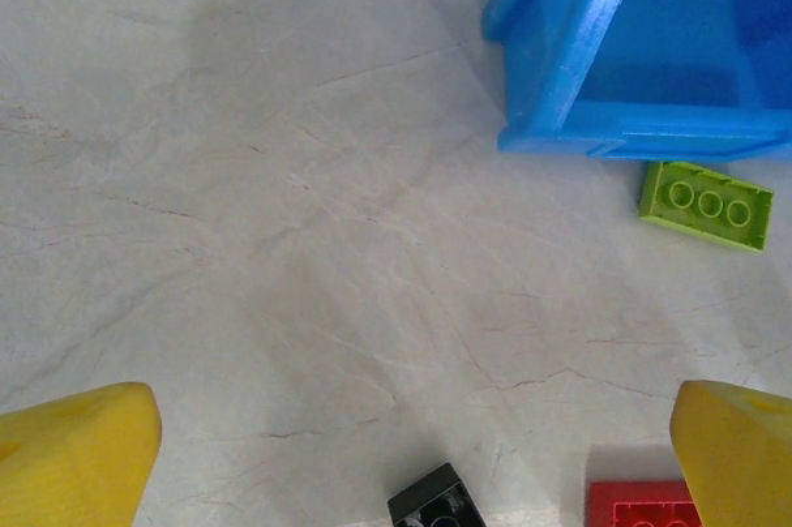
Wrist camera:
**Which side of the green lego at 697,201 do I put my fingers on to slide it closer to the gripper, right or left, in the camera view?**
right

**If the right side of the image is trimmed away right up to the gripper, is the green lego at 697,201 removed?**
yes

**Would a small pan to the right move the blue tray at 688,51 closer to the edge of the picture?**
no

